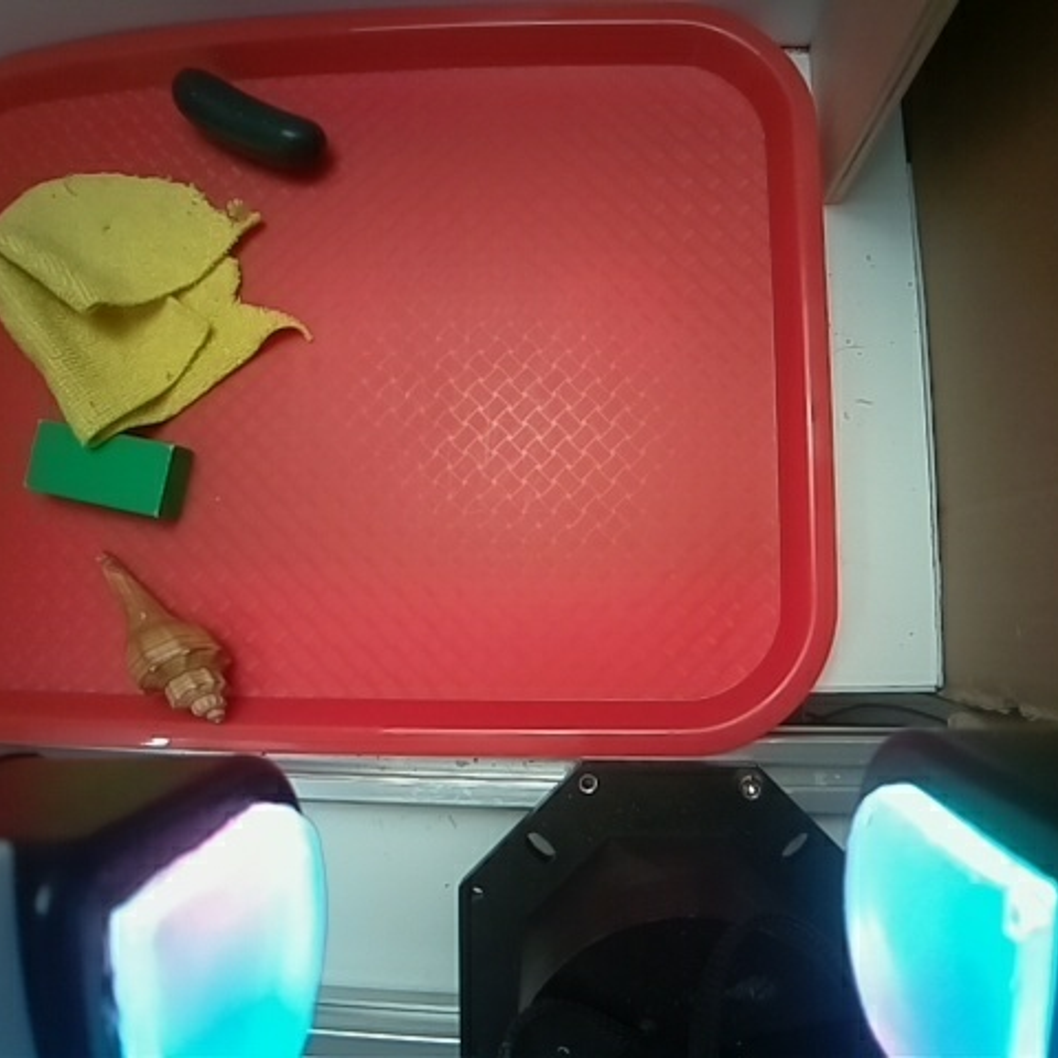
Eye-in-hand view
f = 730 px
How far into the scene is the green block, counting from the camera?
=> 11 in
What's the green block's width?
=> 1 in
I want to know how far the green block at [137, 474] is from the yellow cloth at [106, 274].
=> 3 in
